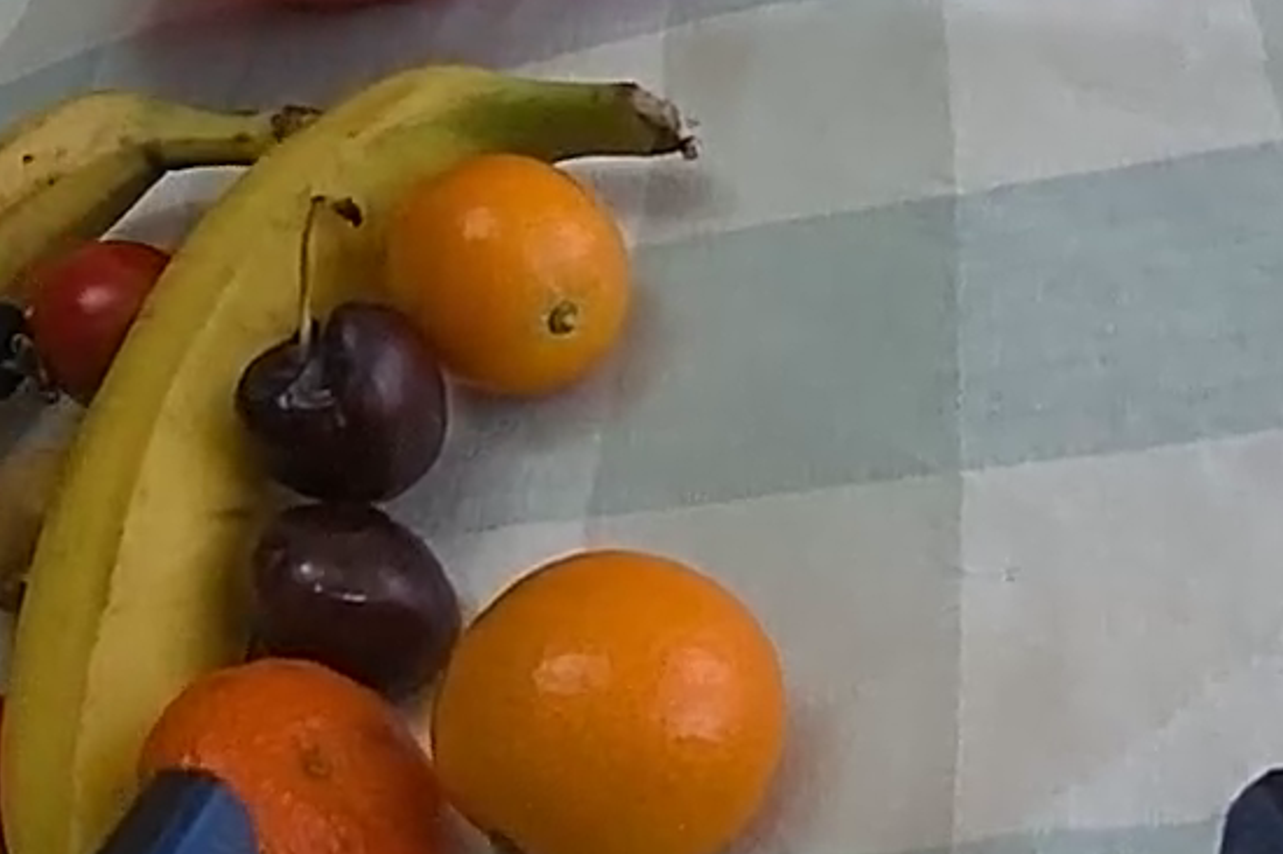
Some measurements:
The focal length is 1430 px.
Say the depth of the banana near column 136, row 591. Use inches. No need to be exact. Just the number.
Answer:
7
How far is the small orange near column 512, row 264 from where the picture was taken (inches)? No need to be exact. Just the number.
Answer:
8
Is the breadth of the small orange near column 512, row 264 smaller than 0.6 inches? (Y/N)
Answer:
N
